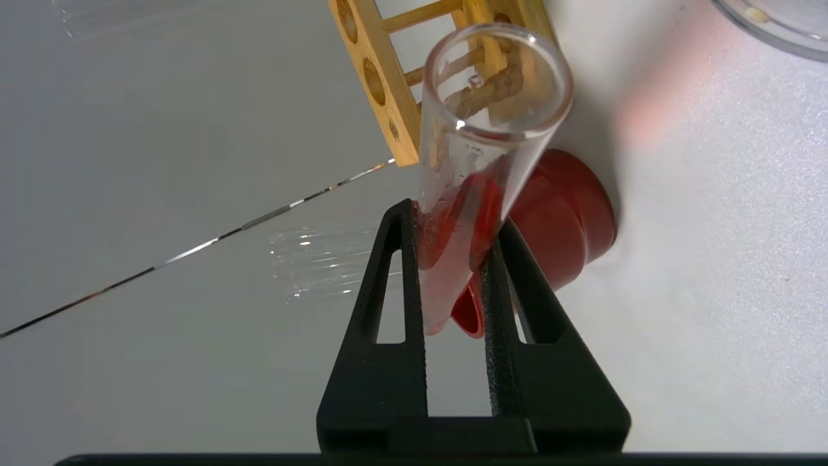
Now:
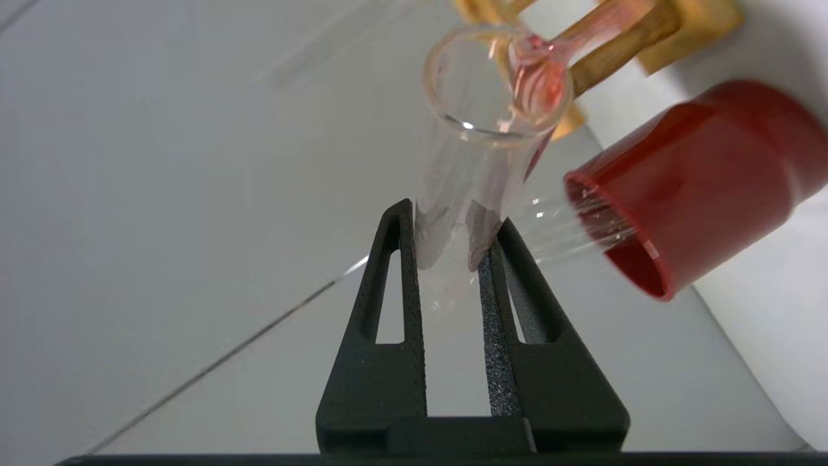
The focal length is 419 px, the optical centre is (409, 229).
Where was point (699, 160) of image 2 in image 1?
[522, 214]
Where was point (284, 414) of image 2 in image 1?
[38, 437]
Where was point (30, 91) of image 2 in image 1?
out of view
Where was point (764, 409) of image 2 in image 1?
hidden
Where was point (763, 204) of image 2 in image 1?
[564, 262]
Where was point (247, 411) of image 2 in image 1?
out of view
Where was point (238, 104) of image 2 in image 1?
[38, 37]
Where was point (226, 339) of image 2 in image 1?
out of view
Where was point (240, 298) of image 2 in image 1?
out of view
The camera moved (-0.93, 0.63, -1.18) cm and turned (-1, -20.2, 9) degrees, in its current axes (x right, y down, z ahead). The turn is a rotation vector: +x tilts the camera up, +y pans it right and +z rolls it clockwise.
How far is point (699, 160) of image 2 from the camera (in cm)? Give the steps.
Match in image 1: (522, 214)
Lens distortion: small
Corrected for the turn = (522, 214) rotated by (1, 20.2, -9) degrees = (700, 169)
Parallax in y = 169 - 160 = 9 px, too small to triangulate
Depth ≈ 18.0 cm
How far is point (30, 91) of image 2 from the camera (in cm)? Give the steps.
Match in image 1: out of view, so can't triangulate
Depth ≈ 42.6 cm
